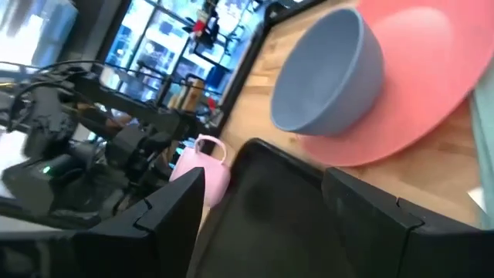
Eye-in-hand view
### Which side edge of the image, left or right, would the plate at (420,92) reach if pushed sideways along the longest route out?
left

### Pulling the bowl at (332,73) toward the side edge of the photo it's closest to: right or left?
right

